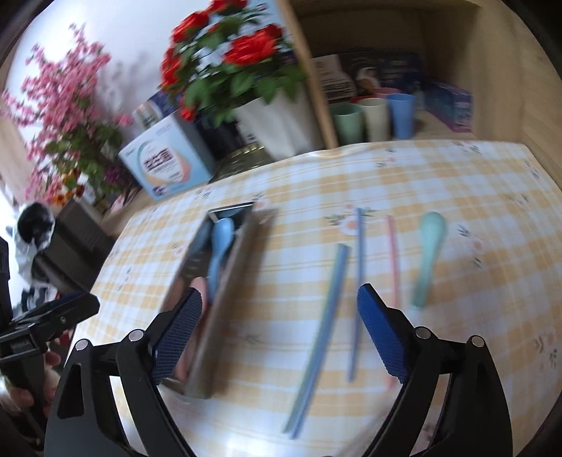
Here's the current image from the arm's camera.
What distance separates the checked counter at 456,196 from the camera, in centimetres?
About 23.9 centimetres
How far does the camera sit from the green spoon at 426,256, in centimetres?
About 20.1 centimetres
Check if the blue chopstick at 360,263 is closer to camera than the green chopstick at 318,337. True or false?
False
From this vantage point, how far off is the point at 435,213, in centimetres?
About 22.3 centimetres
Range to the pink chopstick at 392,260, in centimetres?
About 22.5 centimetres
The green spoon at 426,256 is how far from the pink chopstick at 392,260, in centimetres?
About 4.2 centimetres
